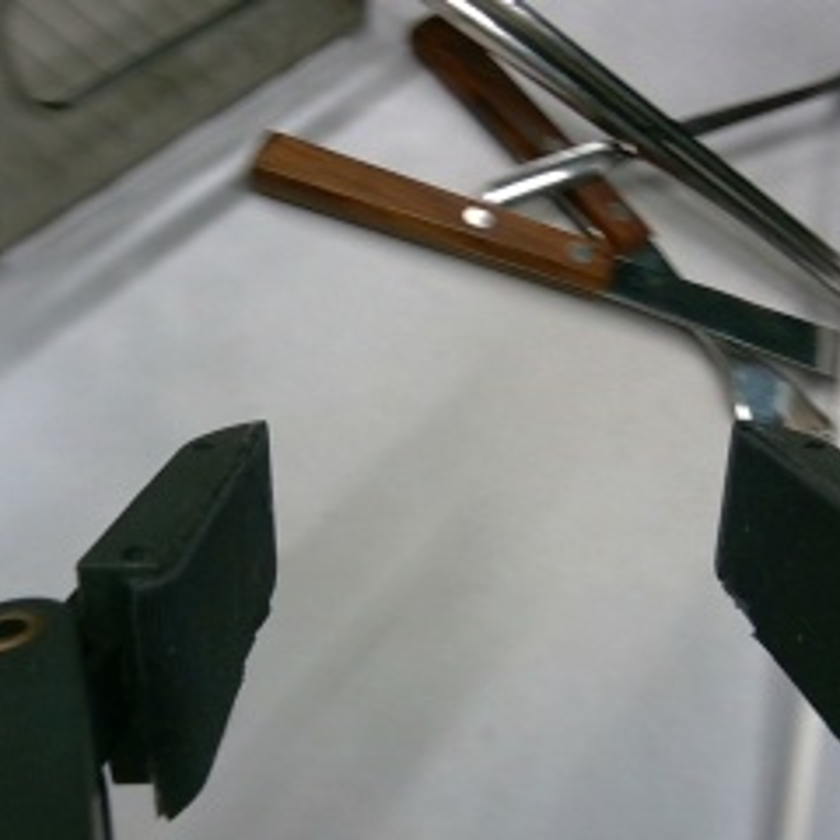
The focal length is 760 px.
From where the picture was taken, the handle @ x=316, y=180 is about 19.2 centimetres away.
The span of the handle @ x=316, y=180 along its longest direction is 9.5 centimetres.
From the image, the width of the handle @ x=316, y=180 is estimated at 1.5 centimetres.
